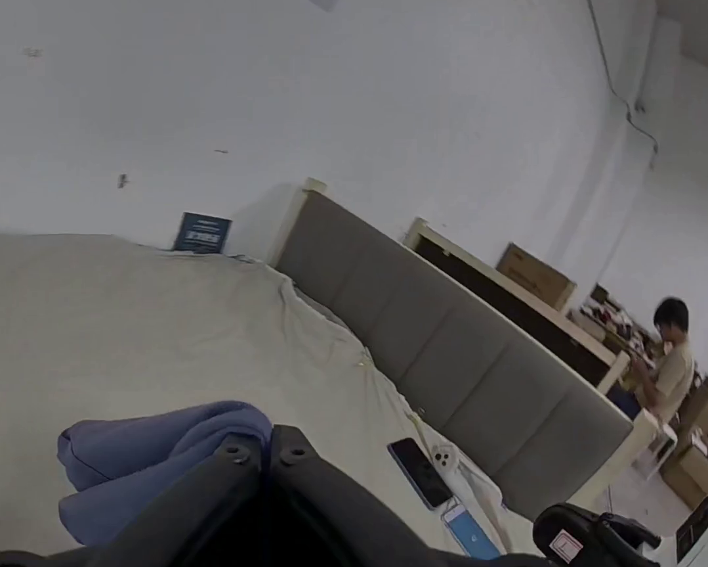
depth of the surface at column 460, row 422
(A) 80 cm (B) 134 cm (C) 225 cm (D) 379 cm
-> (A) 80 cm
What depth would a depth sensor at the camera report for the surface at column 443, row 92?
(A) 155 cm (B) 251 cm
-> (A) 155 cm
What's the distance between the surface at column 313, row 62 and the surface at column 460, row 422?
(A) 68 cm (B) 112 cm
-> (B) 112 cm
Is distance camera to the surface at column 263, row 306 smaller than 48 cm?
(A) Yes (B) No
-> (B) No
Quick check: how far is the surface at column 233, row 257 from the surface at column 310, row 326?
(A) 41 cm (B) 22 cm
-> (A) 41 cm
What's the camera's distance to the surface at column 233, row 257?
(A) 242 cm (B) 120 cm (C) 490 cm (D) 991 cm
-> (B) 120 cm
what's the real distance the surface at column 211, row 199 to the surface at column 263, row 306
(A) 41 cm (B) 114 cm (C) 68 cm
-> (A) 41 cm
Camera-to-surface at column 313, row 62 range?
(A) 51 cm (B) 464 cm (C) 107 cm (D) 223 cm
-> (C) 107 cm
